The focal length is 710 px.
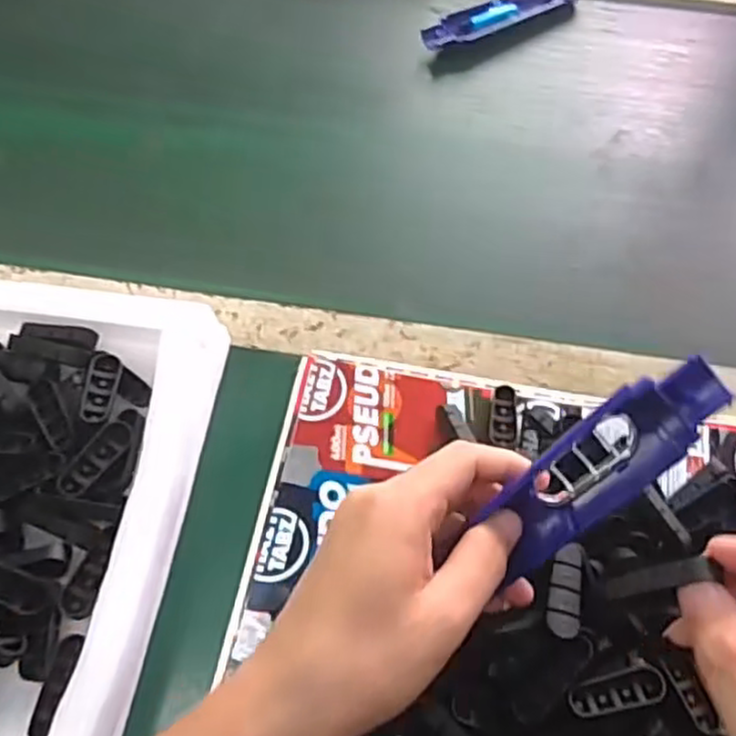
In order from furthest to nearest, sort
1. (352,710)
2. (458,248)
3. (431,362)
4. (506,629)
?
(458,248) → (431,362) → (506,629) → (352,710)

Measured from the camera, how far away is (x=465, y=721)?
1.159 feet

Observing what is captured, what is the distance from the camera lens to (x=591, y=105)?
60.6 centimetres

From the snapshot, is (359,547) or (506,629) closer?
(359,547)

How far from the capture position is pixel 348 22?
0.658m

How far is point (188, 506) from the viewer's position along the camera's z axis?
43.7cm

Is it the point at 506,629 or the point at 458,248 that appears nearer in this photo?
the point at 506,629

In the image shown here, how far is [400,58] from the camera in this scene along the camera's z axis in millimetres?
639

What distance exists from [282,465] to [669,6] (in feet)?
1.942

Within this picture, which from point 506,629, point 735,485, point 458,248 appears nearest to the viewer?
point 506,629

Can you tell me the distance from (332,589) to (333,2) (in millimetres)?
590

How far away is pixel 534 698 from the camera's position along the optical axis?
0.341 m

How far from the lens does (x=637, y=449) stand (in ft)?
0.966

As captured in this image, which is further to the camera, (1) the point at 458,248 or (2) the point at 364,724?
(1) the point at 458,248

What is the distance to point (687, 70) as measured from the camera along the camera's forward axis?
2.075 ft

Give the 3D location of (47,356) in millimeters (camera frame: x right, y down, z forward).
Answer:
(-185, -8, 440)

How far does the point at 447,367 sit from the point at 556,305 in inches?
4.67

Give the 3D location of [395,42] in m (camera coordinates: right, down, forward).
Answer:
(0.028, -0.303, 0.645)

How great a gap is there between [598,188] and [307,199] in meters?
0.245

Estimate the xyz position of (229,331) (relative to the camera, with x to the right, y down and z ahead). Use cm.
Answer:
(-9.2, -2.6, 49.4)

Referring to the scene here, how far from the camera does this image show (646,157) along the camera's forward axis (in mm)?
570

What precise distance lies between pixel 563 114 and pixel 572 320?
198 mm

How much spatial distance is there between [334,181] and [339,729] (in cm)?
46.1
